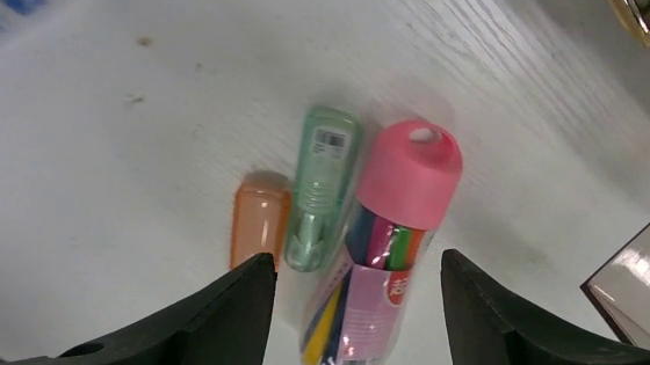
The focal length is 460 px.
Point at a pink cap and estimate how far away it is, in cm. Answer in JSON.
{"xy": [411, 175], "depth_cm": 19.1}
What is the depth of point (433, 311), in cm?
26.6
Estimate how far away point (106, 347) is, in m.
0.076
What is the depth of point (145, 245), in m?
0.241
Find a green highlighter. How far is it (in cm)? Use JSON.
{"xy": [331, 137], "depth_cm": 20.9}
